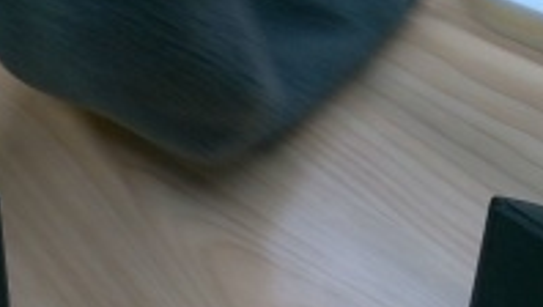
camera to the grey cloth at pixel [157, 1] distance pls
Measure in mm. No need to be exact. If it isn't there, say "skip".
The grey cloth at pixel [157, 1] sits about 142 mm away.

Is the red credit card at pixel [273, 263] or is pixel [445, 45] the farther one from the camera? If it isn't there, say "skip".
skip

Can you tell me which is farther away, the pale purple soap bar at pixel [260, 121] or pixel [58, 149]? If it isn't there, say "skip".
skip

